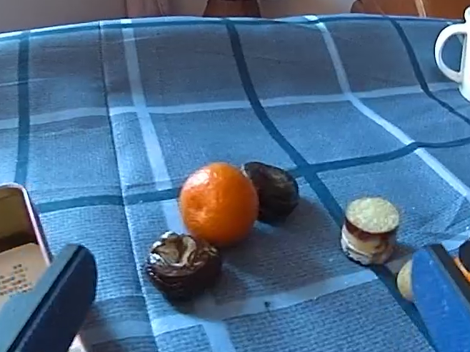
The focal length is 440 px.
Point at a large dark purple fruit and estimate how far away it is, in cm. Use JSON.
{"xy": [277, 188], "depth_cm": 26.6}
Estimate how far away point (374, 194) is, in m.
0.301
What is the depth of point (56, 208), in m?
0.264
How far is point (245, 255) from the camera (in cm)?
24.5
